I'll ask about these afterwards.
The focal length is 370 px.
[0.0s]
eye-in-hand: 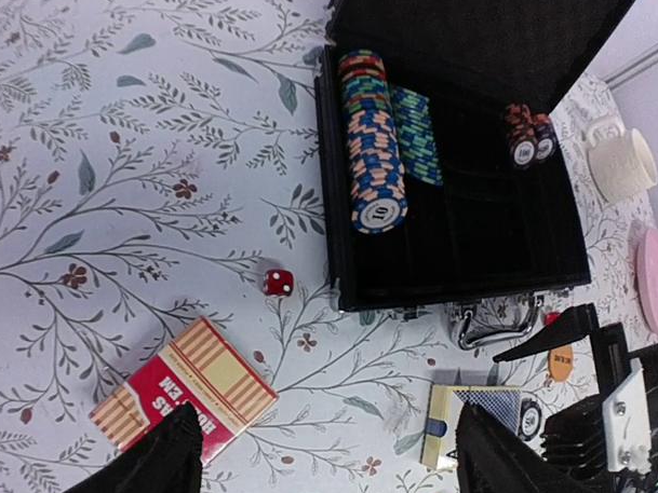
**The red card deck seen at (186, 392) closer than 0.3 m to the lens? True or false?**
True

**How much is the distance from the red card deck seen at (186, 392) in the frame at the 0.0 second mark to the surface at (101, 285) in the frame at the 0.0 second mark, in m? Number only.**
0.083

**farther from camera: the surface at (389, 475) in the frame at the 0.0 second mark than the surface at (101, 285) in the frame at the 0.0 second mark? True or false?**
True

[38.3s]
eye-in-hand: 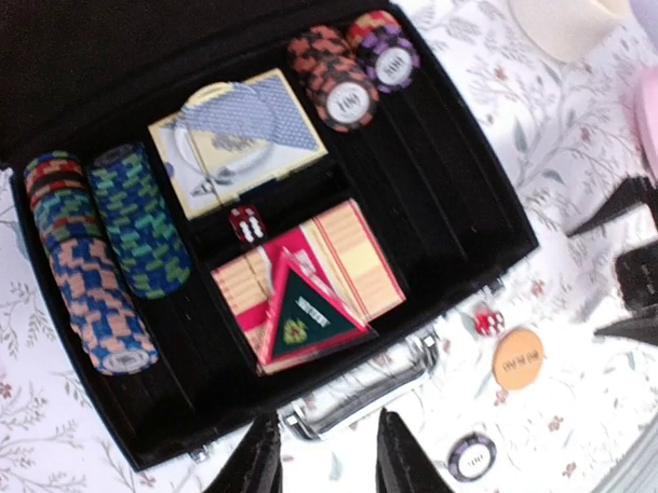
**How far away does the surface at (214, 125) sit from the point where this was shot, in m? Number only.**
0.200

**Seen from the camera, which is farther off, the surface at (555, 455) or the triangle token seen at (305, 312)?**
surface at (555, 455)

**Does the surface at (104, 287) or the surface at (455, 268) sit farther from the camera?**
surface at (455, 268)

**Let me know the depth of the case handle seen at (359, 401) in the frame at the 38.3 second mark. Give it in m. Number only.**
0.223

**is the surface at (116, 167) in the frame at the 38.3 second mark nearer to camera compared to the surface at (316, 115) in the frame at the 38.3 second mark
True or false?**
True

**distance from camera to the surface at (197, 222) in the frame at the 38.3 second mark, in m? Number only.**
0.201

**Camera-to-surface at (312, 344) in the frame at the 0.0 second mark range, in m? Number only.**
0.235

